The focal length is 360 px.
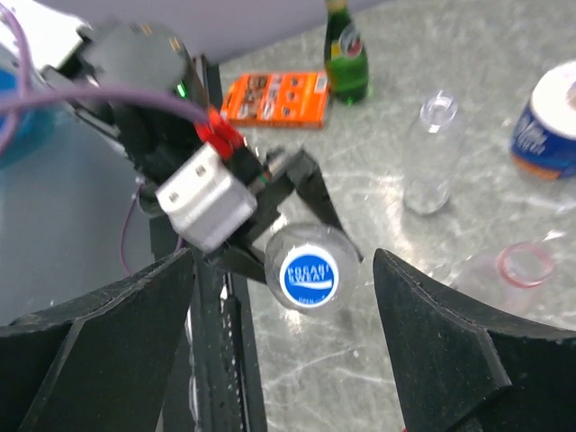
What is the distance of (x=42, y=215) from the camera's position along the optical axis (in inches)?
27.24

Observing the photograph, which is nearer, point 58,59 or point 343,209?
point 58,59

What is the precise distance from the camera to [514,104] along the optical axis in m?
0.525

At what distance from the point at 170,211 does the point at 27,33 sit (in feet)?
0.760

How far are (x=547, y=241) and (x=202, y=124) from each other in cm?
46.4

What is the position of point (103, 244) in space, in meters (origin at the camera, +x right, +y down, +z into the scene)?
(-0.341, 0.054, 0.626)

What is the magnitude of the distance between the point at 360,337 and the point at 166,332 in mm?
388

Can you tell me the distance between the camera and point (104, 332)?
0.082 metres

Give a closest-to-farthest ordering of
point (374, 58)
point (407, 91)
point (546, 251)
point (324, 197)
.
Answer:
point (324, 197) < point (546, 251) < point (407, 91) < point (374, 58)

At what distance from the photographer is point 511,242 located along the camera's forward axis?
45.7 centimetres

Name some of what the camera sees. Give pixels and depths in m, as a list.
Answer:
- blue cap [309,274]: 0.172 m

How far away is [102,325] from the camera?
8.0 cm

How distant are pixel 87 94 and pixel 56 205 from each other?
0.658m

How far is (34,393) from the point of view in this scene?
6.2cm

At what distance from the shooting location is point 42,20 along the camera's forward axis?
0.287 m

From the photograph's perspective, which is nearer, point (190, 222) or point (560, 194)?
point (190, 222)

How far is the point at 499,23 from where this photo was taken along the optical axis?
22.99 inches

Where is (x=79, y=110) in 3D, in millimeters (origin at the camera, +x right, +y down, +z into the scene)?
(-172, -83, 279)
